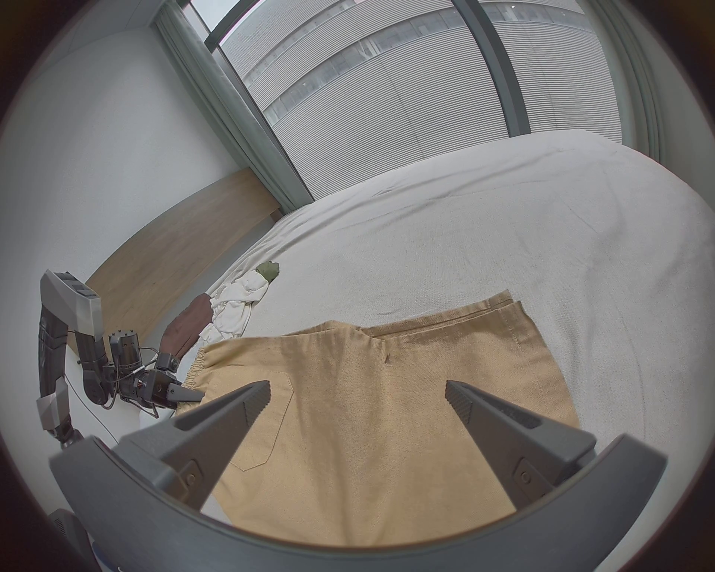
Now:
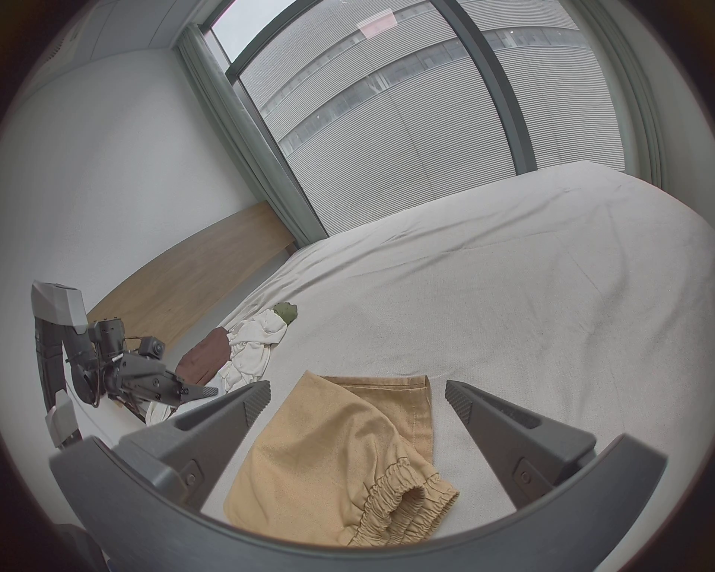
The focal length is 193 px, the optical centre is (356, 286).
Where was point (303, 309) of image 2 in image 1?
[285, 266]
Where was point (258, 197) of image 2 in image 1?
[240, 164]
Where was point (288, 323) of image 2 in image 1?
[270, 281]
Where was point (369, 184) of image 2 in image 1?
[356, 145]
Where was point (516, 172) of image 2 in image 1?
[509, 135]
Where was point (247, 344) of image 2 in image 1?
[228, 304]
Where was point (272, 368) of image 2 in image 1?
[252, 325]
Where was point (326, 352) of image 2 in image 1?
[304, 301]
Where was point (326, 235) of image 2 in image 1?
[312, 199]
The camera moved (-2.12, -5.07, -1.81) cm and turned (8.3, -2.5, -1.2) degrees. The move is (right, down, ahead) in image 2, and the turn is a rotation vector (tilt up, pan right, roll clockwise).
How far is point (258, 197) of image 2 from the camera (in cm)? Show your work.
Match in image 1: (240, 164)
Lens distortion: too large to triangulate
Depth by eye ≈ 129.3 cm
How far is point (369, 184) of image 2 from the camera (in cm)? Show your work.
Match in image 1: (356, 145)
Lens distortion: too large to triangulate
Depth by eye ≈ 113.8 cm
